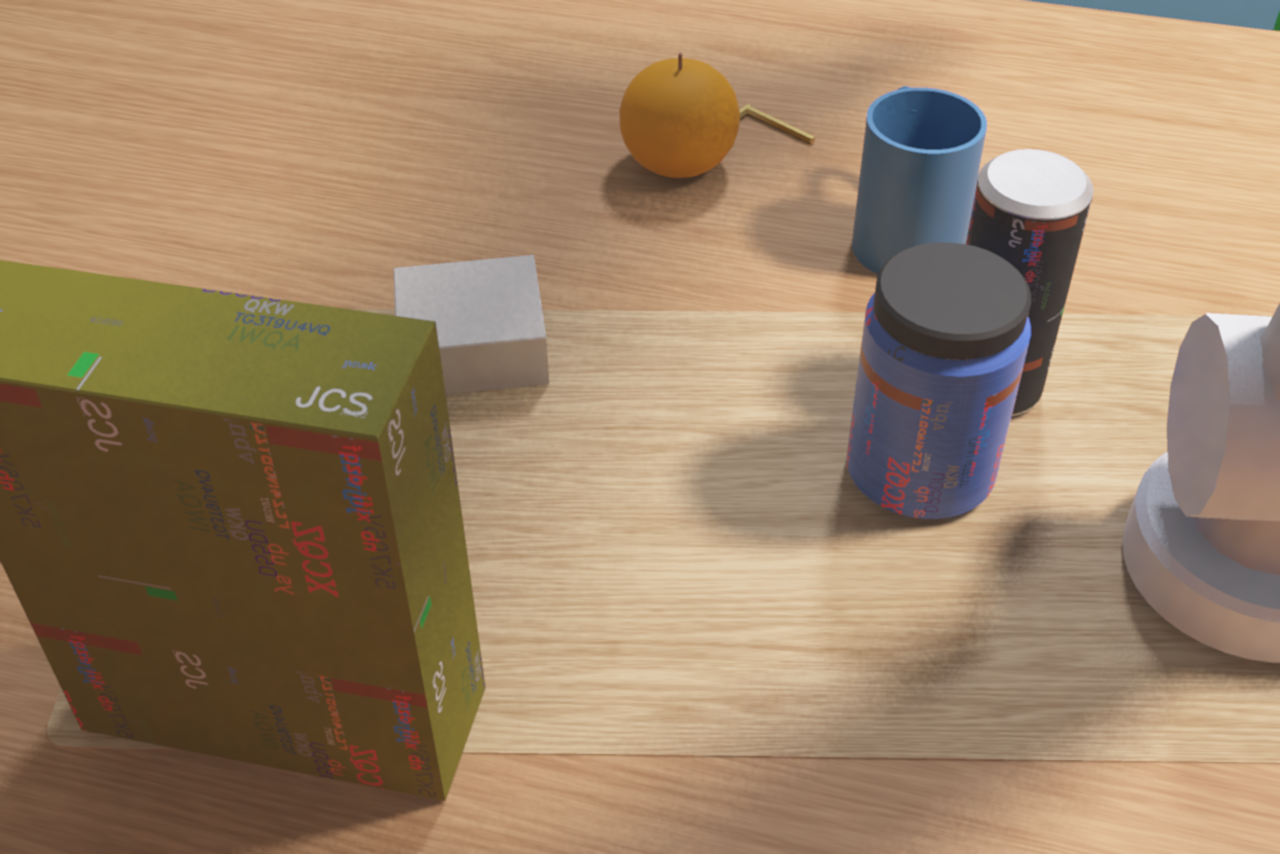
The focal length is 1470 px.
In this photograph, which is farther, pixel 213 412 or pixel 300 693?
pixel 300 693

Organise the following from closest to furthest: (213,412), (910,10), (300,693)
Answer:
(213,412) → (300,693) → (910,10)

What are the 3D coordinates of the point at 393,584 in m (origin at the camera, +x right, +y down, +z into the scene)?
(-0.085, 0.054, 0.508)

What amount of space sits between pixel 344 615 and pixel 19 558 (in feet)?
0.419

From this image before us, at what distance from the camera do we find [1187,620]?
2.143ft

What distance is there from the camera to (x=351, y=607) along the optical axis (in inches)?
20.58

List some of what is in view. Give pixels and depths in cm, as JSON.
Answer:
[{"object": "jar", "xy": [937, 379], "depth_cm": 64.4}]

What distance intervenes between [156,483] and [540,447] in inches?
10.91

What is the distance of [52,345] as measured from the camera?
488mm

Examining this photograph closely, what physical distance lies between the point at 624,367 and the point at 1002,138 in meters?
0.325

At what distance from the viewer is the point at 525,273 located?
2.615 ft

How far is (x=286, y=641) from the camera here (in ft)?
1.795

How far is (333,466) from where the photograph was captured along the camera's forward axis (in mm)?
470

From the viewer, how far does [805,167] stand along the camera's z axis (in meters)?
0.926

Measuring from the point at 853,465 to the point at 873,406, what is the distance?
49 millimetres

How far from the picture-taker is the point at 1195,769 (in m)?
0.614

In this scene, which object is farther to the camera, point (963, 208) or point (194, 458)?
point (963, 208)

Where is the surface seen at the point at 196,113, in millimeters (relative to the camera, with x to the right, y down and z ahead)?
(-293, -207, 975)
